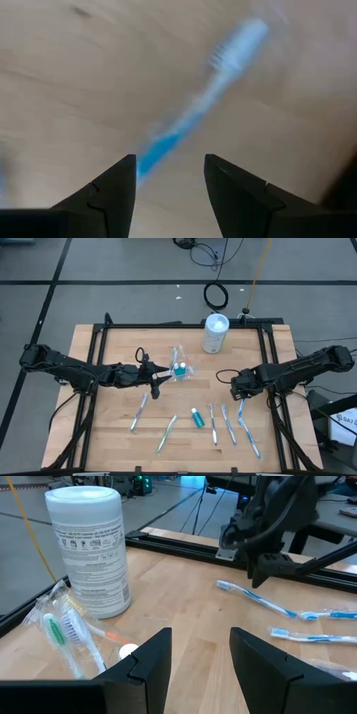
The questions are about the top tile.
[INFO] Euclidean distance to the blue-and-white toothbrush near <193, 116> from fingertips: 4.6 cm
